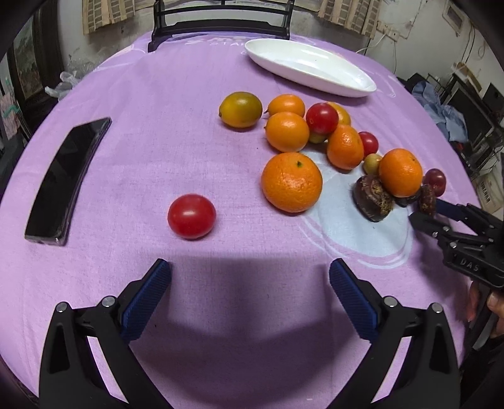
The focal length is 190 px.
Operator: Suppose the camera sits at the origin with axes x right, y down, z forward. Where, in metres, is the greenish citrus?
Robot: -0.007, -0.088, 0.160
